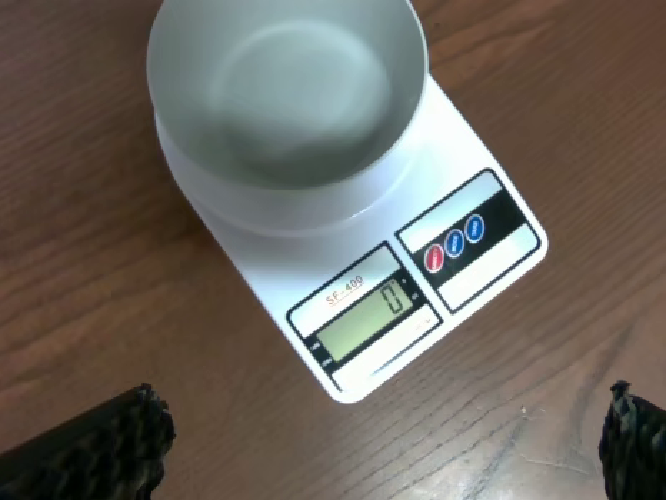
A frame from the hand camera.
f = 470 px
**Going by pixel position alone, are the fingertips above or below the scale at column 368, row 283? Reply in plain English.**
In the camera image, the fingertips are below the scale at column 368, row 283.

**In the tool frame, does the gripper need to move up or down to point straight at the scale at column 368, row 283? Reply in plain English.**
Go down.

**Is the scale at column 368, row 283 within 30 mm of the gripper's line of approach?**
No

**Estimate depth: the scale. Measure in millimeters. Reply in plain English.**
Approximately 251 mm.

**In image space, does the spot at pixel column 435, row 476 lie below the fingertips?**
Yes.

